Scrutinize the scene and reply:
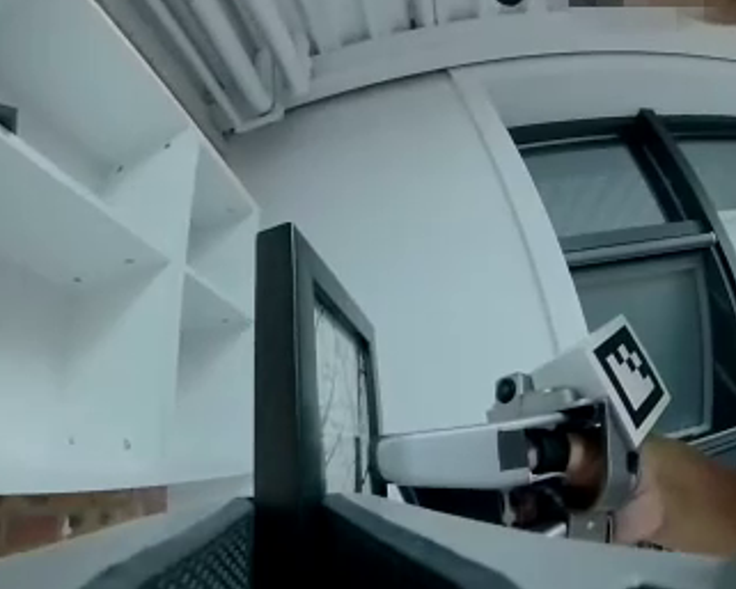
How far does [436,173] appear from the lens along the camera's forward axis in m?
1.251

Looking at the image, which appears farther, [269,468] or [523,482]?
[523,482]

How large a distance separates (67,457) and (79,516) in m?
0.224

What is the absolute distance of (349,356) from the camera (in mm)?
155

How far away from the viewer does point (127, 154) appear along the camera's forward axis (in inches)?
23.32

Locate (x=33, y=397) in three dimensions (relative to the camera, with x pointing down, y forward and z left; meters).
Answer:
(0.156, 0.364, 0.516)

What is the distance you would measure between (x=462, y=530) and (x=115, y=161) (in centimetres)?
83.3

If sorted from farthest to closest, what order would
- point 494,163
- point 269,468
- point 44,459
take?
point 494,163, point 44,459, point 269,468

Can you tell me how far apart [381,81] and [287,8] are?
0.506 metres

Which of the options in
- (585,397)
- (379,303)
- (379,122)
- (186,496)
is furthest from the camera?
(379,122)

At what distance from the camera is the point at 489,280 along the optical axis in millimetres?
1066

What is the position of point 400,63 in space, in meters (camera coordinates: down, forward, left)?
(-0.971, 1.365, -0.172)

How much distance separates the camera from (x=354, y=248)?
1.161 m

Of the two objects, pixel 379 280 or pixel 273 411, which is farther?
pixel 379 280

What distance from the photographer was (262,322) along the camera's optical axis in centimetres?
11.0

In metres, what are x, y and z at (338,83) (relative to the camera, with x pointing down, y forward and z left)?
(-0.905, 1.388, 0.092)

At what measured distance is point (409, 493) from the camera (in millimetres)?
196

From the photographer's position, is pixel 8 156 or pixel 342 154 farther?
pixel 342 154

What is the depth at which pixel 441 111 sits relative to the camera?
1375 mm

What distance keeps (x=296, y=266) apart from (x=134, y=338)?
45.3 cm

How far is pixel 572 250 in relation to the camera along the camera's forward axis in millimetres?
1360

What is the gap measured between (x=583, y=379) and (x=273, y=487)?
191 mm

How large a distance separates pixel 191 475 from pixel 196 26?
1.326 metres
